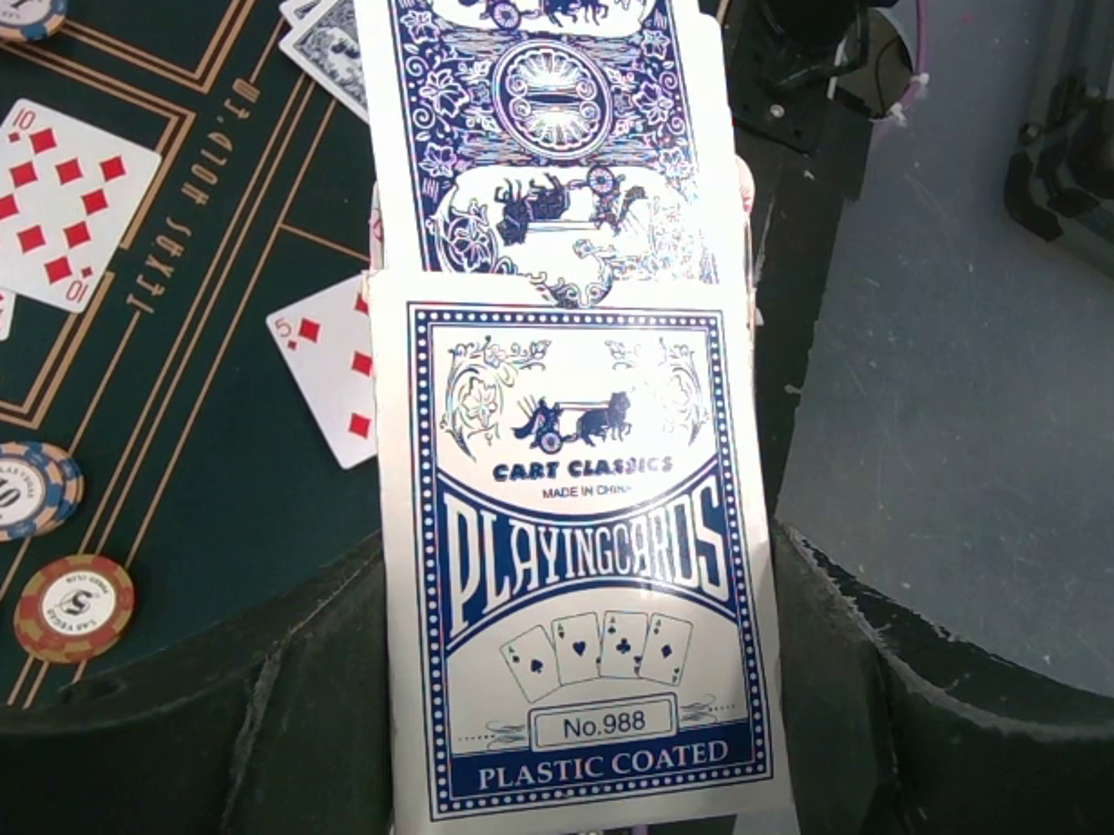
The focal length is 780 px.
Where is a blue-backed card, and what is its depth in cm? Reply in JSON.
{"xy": [549, 111], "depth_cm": 13.2}
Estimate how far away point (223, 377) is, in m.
0.37
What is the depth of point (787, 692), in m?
0.12
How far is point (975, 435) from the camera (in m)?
0.53
